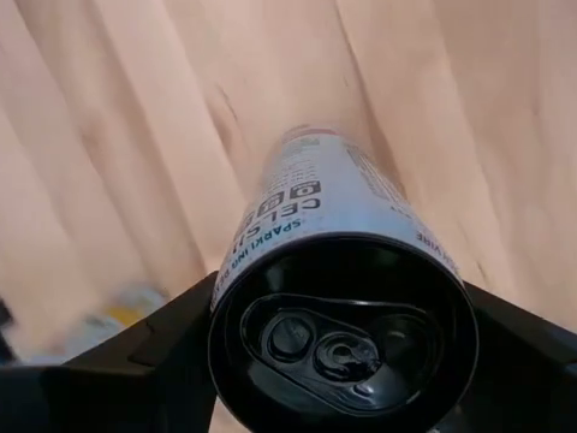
(1) If I'm looking through this camera, how far away is the spot at pixel [560, 251] (mm)? Reply in plain English.
Solution: 220 millimeters.
(2) Identify the one closer to the camera: the spot at pixel [95, 117] or the spot at pixel [398, 79]. Reply in plain English.
Solution: It looks like the spot at pixel [398, 79] is nearer.
(3) Quick one: the spot at pixel [250, 379] nearer the lens than the spot at pixel [260, 101]? Write 1 for yes and 0 for no.
Solution: 1
(4) Depth to the spot at pixel [93, 215], please. In mm, please. Reply in plain English.
Solution: Roughly 277 millimeters.
(5) How far does the camera sit from the spot at pixel [394, 314] (mm)? Reply in plain English.
Solution: 74 millimeters.
